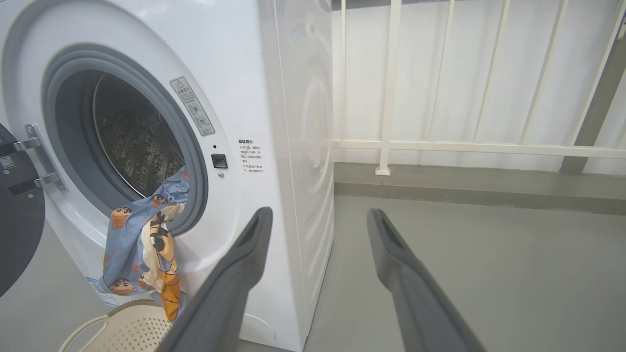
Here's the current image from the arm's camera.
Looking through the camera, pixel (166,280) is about 45.1 cm away.
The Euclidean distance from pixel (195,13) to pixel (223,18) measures 3.5 cm.
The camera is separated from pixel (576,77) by 94.5 cm.
